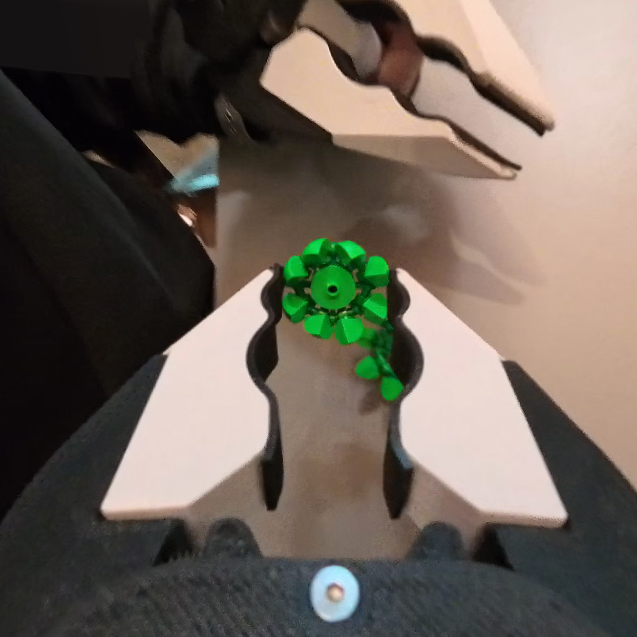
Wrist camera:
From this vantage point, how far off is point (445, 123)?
12.5 centimeters

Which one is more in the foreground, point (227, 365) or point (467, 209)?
point (227, 365)

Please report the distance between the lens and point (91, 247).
24.5 centimeters

